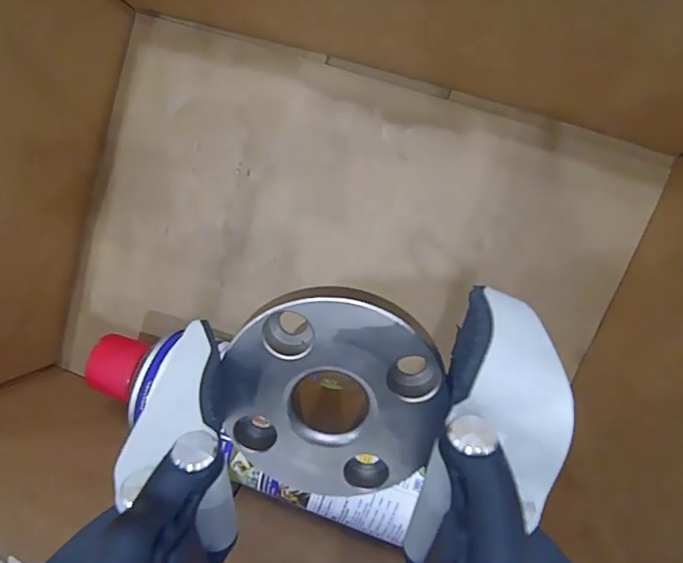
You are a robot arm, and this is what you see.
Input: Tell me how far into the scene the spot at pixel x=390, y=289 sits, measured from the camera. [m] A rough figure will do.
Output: 0.26
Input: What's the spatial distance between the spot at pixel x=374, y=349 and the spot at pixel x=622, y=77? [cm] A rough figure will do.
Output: 14
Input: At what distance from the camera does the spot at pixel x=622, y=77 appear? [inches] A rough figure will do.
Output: 7
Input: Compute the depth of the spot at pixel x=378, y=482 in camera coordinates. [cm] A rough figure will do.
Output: 11
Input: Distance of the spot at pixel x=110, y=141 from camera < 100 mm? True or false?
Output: false
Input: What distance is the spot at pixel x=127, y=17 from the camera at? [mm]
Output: 264
